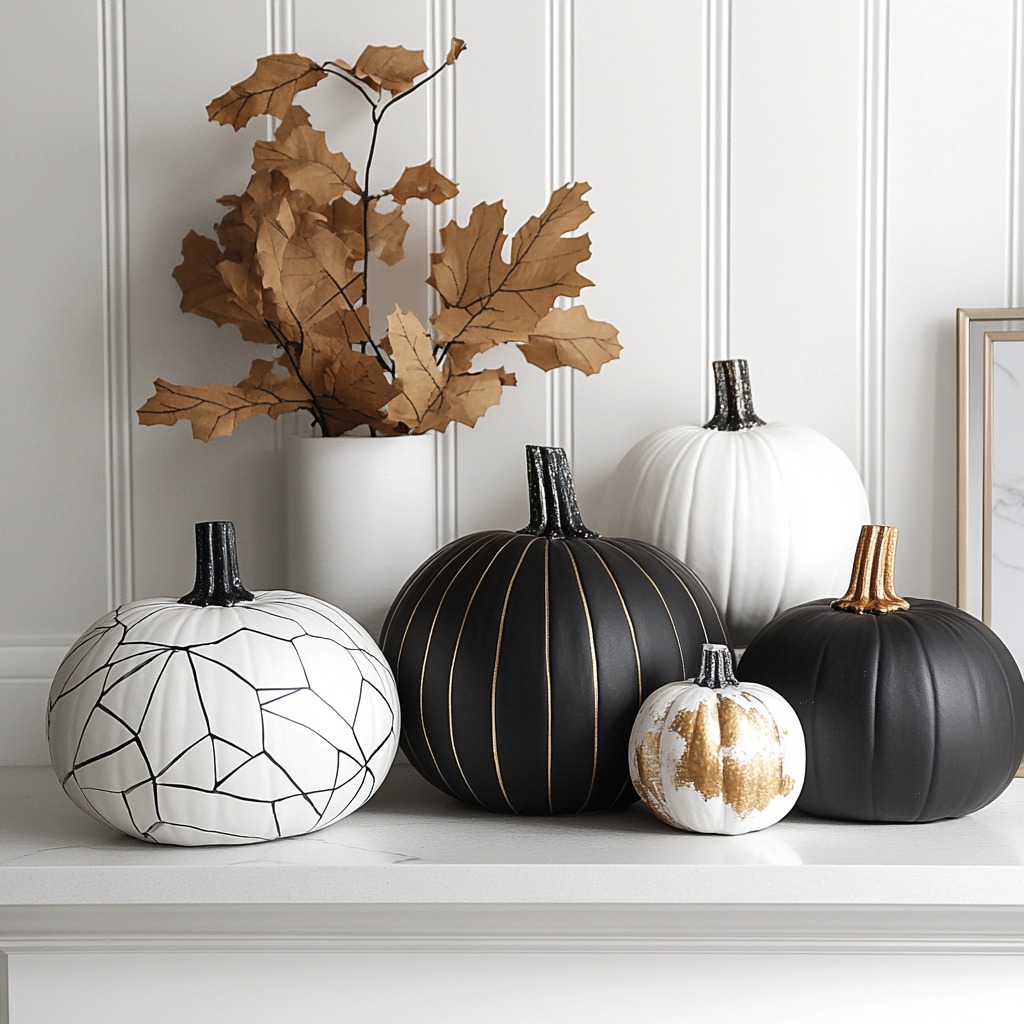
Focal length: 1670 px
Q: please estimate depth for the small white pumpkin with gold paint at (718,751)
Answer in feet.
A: 3.5ft.
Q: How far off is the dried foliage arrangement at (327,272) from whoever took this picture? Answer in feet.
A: 4.1ft.
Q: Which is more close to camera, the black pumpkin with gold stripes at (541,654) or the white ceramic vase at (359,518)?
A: The black pumpkin with gold stripes.
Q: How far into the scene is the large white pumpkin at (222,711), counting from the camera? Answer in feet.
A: 3.5ft.
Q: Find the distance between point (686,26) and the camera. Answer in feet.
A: 4.4ft.
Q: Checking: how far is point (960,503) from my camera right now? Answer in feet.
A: 4.4ft.
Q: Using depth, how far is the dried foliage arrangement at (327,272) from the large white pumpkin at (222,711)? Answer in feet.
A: 1.2ft.
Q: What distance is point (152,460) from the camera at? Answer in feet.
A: 4.5ft.
